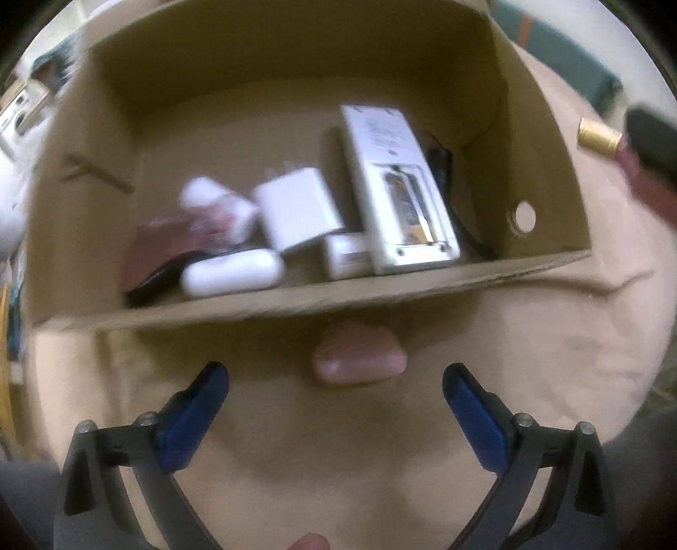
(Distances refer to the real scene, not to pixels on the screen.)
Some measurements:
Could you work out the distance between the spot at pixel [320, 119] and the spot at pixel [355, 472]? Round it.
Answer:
25cm
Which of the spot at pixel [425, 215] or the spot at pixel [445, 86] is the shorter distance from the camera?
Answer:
The spot at pixel [425, 215]
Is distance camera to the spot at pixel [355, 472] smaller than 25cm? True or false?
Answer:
True
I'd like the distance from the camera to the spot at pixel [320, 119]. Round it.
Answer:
17cm
